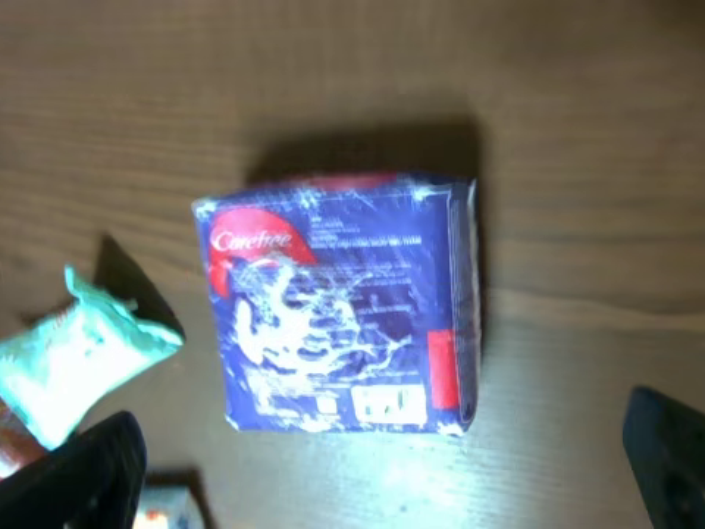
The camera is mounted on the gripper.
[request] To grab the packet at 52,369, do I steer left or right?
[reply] I'm going with left.
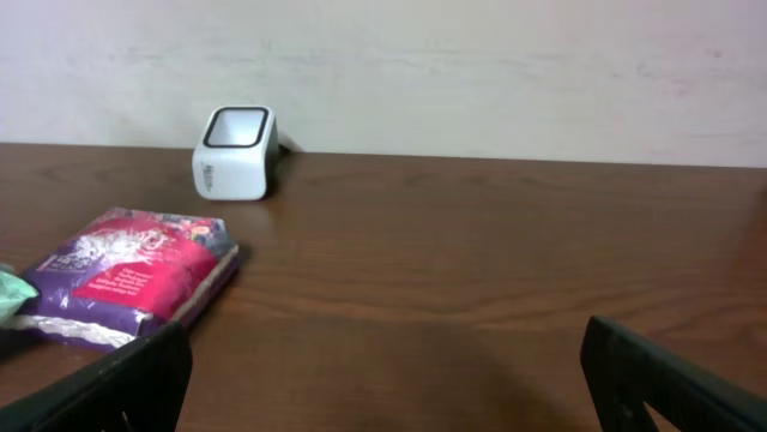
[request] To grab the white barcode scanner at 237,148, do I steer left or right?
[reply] I'm going with left.
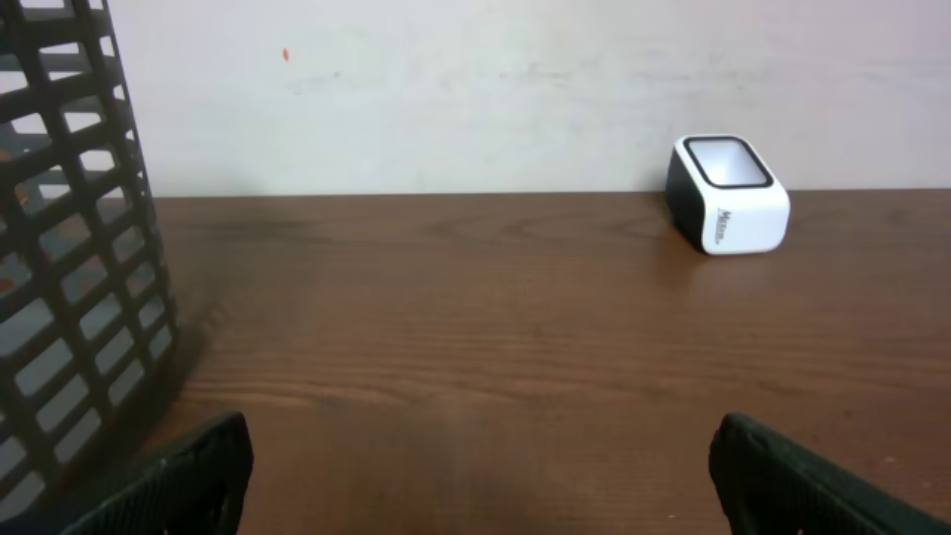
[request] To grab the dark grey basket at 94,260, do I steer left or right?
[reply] I'm going with left.
